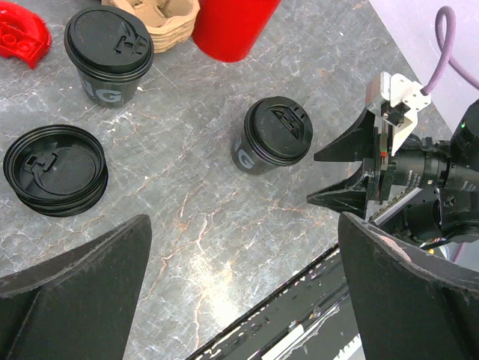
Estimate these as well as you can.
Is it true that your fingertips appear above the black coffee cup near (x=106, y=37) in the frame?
No
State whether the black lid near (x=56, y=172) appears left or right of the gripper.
Left
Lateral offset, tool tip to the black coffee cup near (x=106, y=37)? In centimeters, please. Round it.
Left: 14cm
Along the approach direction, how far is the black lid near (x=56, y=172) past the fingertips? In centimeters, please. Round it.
Approx. 14cm
